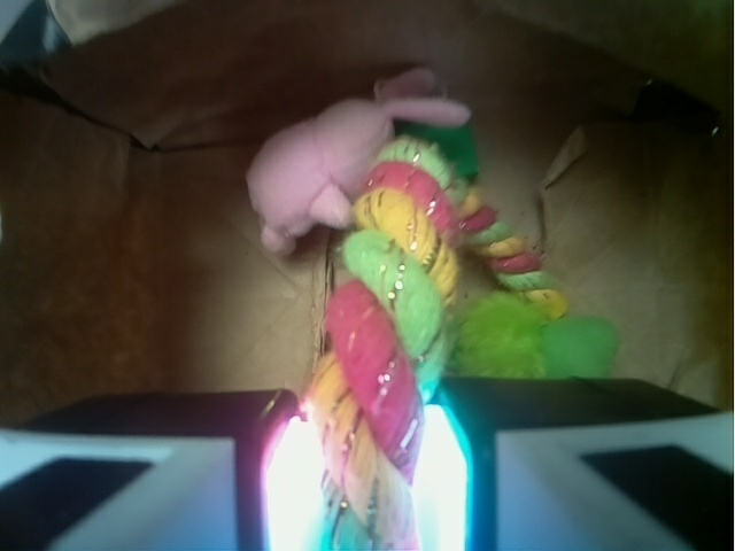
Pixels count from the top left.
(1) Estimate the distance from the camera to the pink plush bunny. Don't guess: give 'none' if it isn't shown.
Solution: About 150 mm
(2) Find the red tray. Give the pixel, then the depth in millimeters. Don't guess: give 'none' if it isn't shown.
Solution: none
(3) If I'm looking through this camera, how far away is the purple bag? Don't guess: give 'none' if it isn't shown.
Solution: none
